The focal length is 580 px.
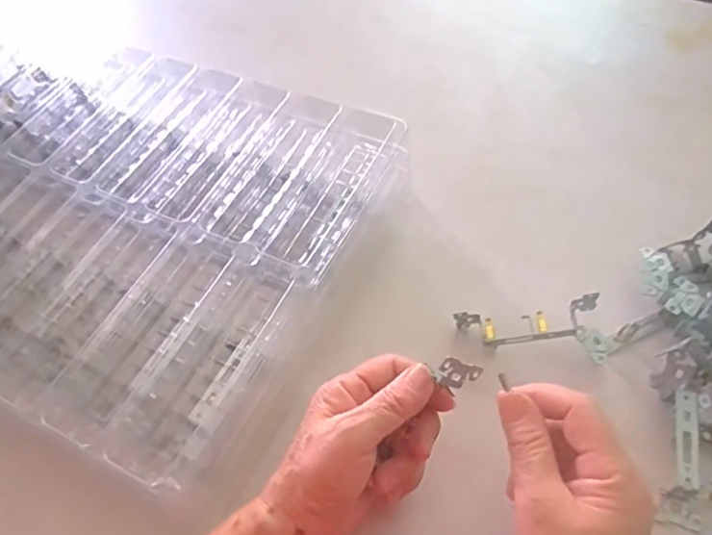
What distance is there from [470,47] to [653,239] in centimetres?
31.1

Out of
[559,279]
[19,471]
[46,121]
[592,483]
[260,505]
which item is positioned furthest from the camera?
[46,121]

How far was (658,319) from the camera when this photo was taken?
459 millimetres

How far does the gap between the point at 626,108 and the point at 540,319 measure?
0.297 m

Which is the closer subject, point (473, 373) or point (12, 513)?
point (473, 373)

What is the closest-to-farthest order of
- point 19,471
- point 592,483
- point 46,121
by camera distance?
1. point 592,483
2. point 19,471
3. point 46,121

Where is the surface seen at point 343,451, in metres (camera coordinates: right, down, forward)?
(-0.007, 0.105, 0.332)

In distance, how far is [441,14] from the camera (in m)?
0.713

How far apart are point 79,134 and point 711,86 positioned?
63.8 centimetres

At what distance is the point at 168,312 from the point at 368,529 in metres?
0.214

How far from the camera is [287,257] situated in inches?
17.94

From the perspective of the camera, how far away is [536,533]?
11.57 inches

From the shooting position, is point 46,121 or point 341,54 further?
point 341,54

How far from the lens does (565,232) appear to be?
0.528 metres

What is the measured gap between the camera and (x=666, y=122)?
584 millimetres

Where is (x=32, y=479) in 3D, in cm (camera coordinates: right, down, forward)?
(-23.8, 15.6, 42.7)

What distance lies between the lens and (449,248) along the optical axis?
52.4 cm

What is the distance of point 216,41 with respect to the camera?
72.5cm

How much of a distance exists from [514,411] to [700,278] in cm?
25.1

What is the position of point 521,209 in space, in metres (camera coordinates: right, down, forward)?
(0.156, -0.055, 0.546)

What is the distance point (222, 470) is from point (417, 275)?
0.222 meters

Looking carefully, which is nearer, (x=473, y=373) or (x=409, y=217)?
(x=473, y=373)

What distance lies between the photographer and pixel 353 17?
736mm
